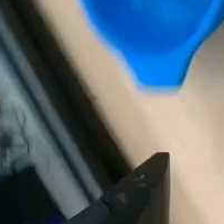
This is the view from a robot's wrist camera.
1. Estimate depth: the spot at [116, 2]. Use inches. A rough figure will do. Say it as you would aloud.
Four inches
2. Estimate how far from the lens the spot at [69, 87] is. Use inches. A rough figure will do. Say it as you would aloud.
Six inches
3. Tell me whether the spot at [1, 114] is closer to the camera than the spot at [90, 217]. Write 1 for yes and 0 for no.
0
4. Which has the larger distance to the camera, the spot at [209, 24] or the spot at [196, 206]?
The spot at [196, 206]
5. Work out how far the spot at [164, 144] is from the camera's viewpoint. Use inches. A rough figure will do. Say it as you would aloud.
Five inches
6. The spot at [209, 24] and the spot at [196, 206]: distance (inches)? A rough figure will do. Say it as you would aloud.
Three inches
